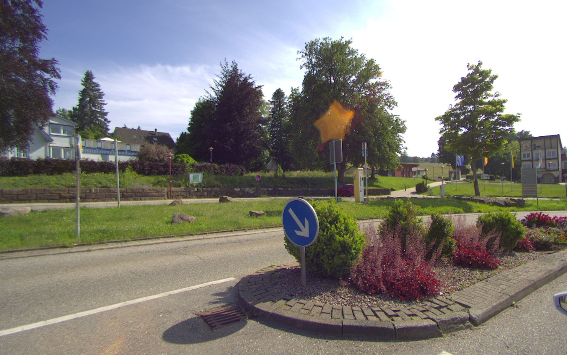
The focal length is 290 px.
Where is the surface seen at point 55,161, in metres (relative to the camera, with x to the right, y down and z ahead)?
(-22.73, -1.67, 28.70)

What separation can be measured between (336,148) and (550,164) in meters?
96.0

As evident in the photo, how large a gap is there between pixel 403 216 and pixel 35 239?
823 cm

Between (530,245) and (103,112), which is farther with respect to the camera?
(103,112)

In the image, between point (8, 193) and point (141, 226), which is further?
point (8, 193)

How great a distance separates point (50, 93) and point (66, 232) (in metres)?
18.4

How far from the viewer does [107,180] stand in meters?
21.8

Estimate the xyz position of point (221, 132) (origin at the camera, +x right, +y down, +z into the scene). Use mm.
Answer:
(-13110, -9395, 59847)

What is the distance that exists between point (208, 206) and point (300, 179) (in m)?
27.6

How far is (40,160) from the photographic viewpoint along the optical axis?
2781 cm

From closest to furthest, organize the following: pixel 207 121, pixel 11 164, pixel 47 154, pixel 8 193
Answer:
pixel 8 193
pixel 11 164
pixel 47 154
pixel 207 121

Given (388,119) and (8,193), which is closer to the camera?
(8,193)

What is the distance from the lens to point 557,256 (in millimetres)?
5678

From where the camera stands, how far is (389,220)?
18.5ft

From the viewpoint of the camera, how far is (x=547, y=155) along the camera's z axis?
79693 mm

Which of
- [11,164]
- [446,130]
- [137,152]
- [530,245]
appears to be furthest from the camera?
[137,152]

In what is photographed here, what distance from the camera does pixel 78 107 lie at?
67.2 meters

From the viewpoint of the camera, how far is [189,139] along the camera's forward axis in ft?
212

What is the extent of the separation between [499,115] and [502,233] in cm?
2017

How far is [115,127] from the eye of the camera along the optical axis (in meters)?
77.5

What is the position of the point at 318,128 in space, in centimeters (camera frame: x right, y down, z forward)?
(448, -672, 4012)

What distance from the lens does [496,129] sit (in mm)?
21552

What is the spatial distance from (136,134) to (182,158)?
4782 cm
